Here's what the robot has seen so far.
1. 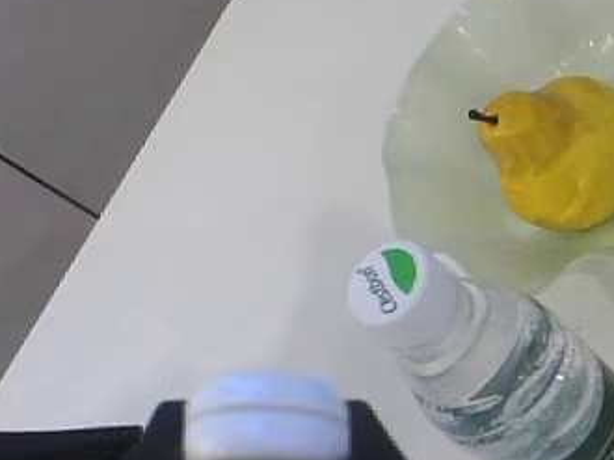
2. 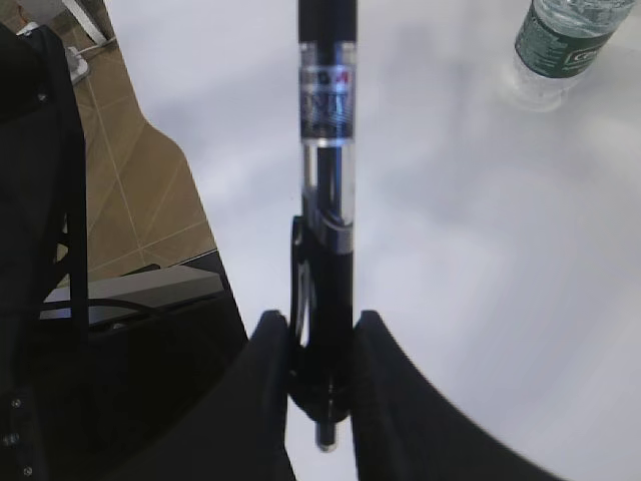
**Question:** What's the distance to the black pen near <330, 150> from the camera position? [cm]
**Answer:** approximately 9.5 cm

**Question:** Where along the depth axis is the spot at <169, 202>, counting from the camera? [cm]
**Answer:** approximately 126.4 cm

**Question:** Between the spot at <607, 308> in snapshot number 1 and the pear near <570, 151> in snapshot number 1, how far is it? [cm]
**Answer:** approximately 7.8 cm

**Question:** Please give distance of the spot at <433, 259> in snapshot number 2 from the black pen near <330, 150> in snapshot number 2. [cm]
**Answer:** approximately 30.4 cm

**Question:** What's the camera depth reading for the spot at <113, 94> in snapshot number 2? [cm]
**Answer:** approximately 136.9 cm

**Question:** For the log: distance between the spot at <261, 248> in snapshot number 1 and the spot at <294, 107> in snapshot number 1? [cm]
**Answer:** approximately 12.2 cm

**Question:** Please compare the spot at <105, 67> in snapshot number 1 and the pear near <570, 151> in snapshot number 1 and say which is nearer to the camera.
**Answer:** the pear near <570, 151> in snapshot number 1

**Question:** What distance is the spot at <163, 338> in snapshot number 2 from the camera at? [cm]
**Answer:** approximately 67.5 cm

